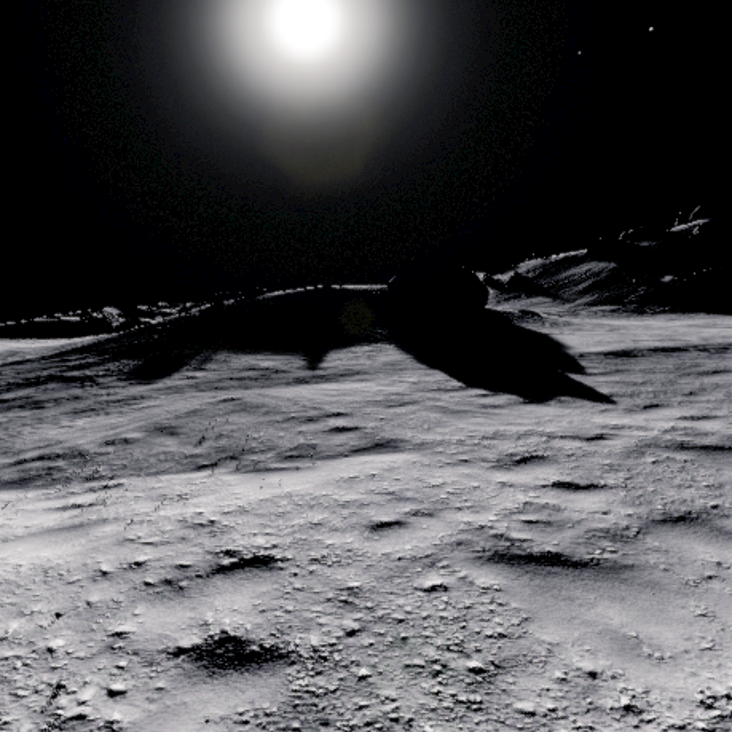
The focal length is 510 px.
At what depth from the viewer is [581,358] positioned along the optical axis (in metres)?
15.3

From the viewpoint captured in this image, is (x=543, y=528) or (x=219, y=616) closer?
(x=219, y=616)

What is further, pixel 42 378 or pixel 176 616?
pixel 42 378

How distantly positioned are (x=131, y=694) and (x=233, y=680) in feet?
1.72

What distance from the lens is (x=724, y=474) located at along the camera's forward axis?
5.73 metres

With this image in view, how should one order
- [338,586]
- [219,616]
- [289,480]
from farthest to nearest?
[289,480] → [338,586] → [219,616]

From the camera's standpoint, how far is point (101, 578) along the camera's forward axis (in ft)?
12.4

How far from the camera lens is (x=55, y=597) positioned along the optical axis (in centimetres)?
352

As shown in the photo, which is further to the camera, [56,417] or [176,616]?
[56,417]

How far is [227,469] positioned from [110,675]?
15.7ft

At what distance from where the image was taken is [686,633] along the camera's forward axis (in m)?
3.03

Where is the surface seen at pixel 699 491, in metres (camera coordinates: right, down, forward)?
(3.54, 1.36, 5.30)

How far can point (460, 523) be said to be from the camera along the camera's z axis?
15.3ft

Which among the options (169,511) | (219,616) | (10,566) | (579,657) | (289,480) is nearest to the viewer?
(579,657)

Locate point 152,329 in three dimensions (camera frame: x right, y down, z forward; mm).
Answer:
(-11674, -1871, 28241)

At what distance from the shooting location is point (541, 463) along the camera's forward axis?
646cm

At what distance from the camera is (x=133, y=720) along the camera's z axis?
245cm

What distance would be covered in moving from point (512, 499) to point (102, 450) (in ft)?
24.4

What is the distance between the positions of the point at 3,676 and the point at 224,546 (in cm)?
173

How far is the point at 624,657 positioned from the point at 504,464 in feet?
12.0

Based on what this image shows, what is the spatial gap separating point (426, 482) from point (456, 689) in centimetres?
326

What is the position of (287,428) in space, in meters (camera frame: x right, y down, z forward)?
(-1.40, 1.16, 9.16)

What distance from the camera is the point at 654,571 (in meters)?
3.76
